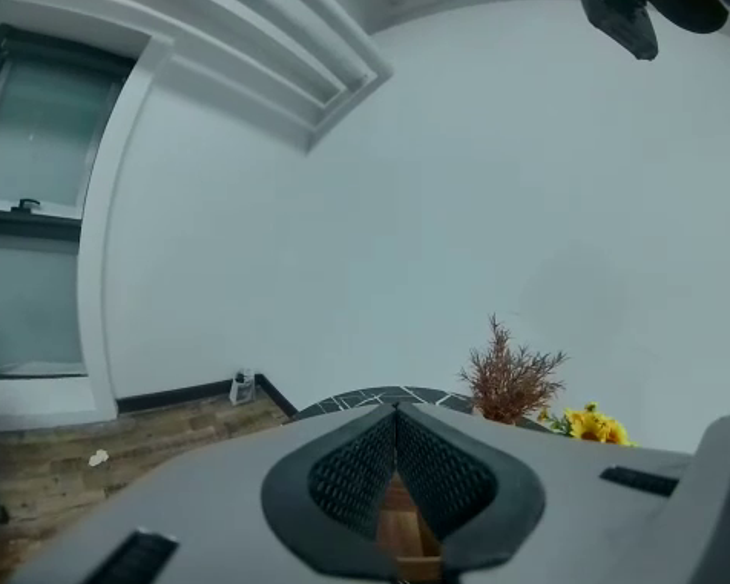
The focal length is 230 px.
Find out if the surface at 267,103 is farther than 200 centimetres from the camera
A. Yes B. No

B.

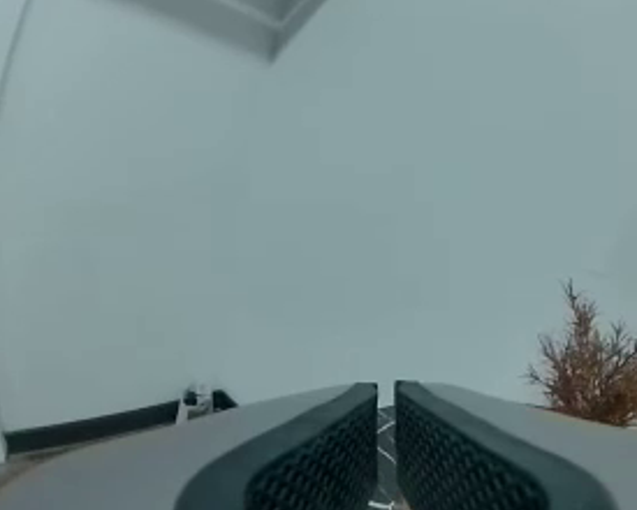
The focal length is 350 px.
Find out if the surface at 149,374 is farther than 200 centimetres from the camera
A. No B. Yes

A.

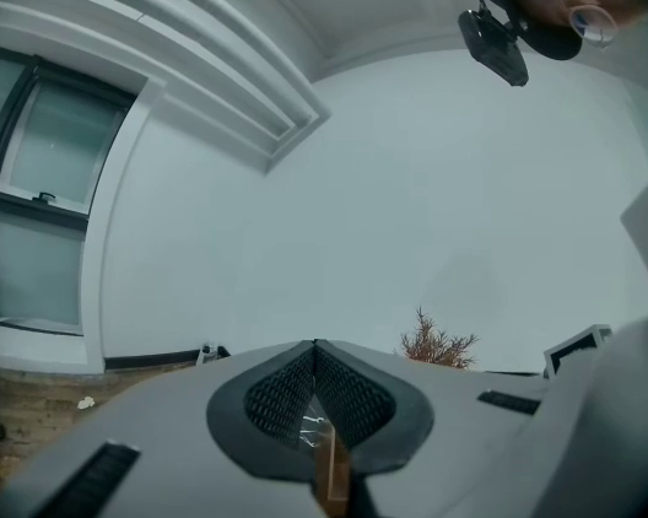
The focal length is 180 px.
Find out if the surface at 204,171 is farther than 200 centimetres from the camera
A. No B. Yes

A.

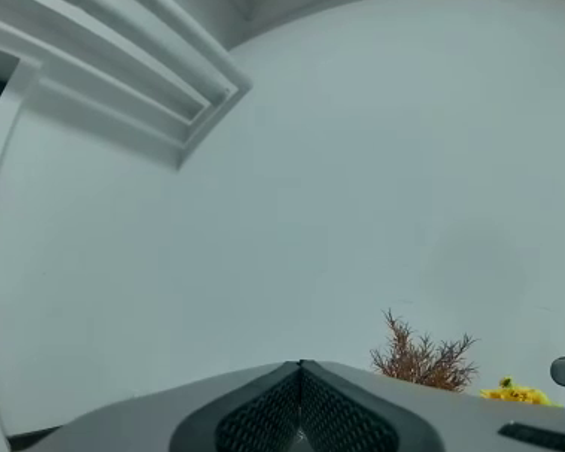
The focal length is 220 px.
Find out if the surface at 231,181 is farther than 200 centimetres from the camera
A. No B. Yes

A.

